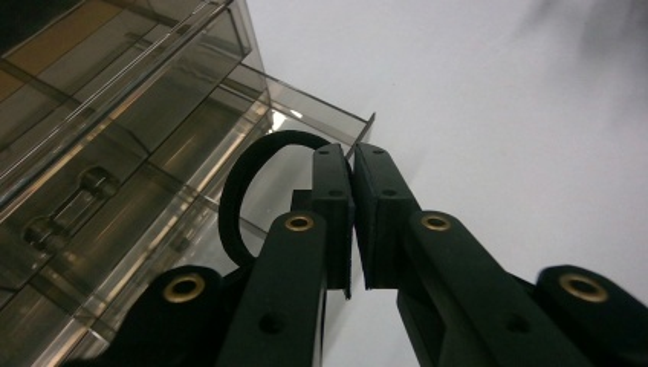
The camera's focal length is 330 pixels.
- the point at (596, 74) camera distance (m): 0.252
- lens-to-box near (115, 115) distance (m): 0.129
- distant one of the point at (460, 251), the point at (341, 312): point at (341, 312)
